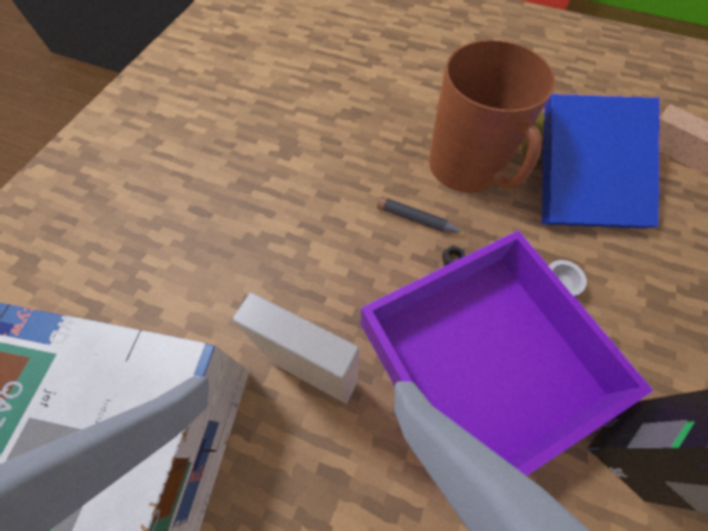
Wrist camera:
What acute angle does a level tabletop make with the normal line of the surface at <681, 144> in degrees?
Around 0°

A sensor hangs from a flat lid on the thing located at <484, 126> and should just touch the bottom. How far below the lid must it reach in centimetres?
Around 10.7 cm

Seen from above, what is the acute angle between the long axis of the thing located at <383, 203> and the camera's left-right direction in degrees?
Around 24°

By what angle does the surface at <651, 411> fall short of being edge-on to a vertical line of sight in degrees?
Around 0°

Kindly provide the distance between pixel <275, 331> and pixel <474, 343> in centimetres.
Around 18.8 cm

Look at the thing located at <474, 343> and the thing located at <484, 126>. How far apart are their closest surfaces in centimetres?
Around 5.0 cm

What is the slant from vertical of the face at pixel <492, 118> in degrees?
Around 1°

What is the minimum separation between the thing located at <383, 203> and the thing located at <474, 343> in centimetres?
Around 3.5 cm

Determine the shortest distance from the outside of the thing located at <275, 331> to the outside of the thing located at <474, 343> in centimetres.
Around 2.6 cm

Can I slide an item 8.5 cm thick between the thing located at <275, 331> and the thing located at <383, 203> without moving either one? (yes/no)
Yes

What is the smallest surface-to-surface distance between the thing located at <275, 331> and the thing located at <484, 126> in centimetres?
Around 21.7 cm

